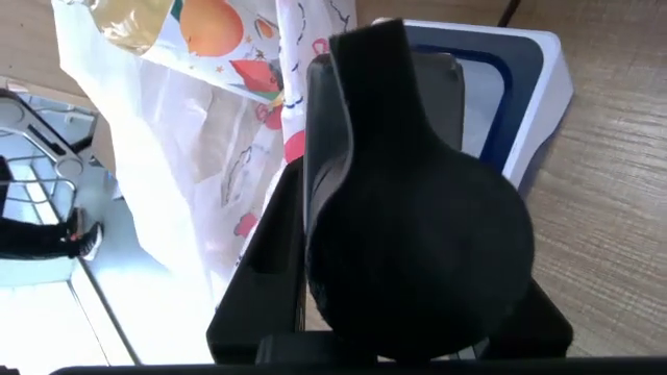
(1) Depth check: is the spot at (194, 45) in front of the scanner at pixel (537, 94) from the camera's point of view?
Solution: nope
(2) what depth is the spot at (197, 218) at
Solution: approx. 0.260 metres
(3) How much further away from here is the spot at (224, 30) than the spot at (620, 182)?
Solution: approx. 0.061 metres
(4) Find the distance between the spot at (72, 168) and the camera.
Solution: approx. 1.604 metres
(5) How much is the distance from the spot at (224, 30) to the scanner at pixel (537, 94)?
Solution: approx. 0.187 metres
(6) Now find how far the spot at (620, 182) is from the spot at (573, 211).
Solution: approx. 0.023 metres
(7) What distance is the spot at (573, 211) from the camera at?
Solution: approx. 0.168 metres
(8) How far does the spot at (128, 241) lie from the point of view of this shot?
Solution: approx. 1.994 metres
